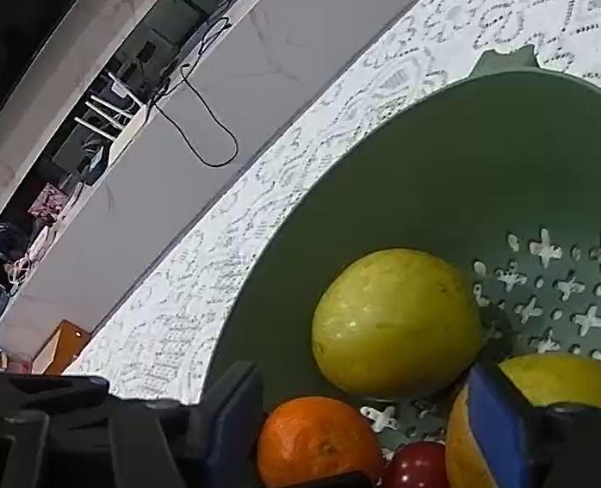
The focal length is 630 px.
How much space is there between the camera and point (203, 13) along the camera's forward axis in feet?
6.327

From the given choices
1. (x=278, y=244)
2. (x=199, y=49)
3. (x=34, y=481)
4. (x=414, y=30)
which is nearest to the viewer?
(x=34, y=481)

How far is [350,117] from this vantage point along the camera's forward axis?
506 millimetres

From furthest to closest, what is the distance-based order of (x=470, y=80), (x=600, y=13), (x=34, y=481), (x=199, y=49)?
(x=199, y=49)
(x=600, y=13)
(x=470, y=80)
(x=34, y=481)

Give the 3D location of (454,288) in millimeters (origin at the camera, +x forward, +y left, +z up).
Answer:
(246, -59, -18)

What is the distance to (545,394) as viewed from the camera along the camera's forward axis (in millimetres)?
167

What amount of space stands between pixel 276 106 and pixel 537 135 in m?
1.621

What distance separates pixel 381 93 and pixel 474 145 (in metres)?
0.246

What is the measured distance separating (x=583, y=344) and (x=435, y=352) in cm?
5.8

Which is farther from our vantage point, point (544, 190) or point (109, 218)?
point (109, 218)

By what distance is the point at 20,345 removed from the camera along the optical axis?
90.28 inches

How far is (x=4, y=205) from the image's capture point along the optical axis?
7.329ft

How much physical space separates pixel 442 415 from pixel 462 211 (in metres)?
0.090

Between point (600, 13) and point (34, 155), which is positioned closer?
point (600, 13)

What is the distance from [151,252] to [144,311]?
1469 millimetres

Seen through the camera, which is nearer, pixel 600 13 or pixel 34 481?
pixel 34 481

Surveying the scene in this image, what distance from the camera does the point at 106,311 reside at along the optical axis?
221.2 centimetres

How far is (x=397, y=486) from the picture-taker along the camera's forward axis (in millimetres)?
209

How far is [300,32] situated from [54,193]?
3.623 ft

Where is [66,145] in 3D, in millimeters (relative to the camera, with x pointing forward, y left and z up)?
(2110, 810, 330)

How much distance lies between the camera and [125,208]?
77.58 inches

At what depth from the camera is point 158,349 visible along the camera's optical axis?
0.562 metres

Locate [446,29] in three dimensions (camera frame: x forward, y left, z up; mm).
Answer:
(464, -109, 163)
